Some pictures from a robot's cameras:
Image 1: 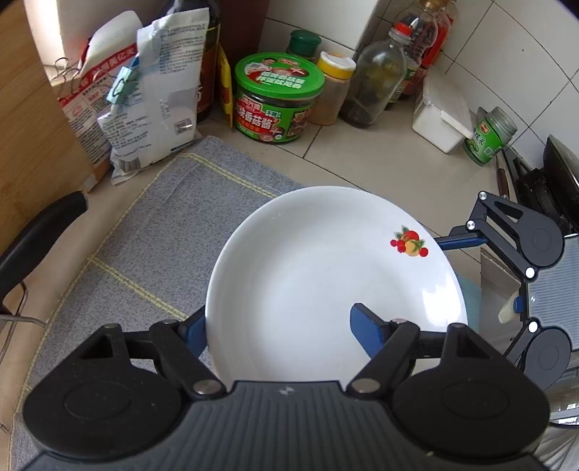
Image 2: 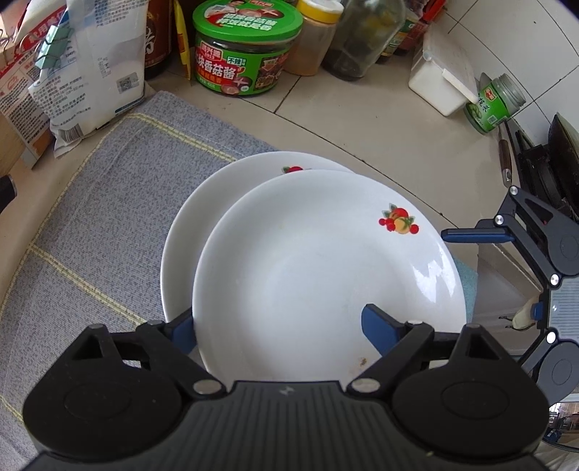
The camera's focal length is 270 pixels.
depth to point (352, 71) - 28.5 cm.
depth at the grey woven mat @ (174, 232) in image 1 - 23.2 cm.
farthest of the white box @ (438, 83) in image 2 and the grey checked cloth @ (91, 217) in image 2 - The white box.
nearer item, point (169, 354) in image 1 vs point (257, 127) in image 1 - Point (169, 354) in image 1.
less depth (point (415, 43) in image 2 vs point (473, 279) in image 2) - Point (473, 279) in image 2.
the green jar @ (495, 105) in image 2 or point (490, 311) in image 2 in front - The green jar @ (495, 105) in image 2.
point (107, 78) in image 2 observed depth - 15.1 cm.
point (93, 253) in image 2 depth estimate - 16.3 cm.
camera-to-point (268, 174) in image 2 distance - 17.7 cm.
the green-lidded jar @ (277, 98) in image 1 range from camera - 24.9 cm.
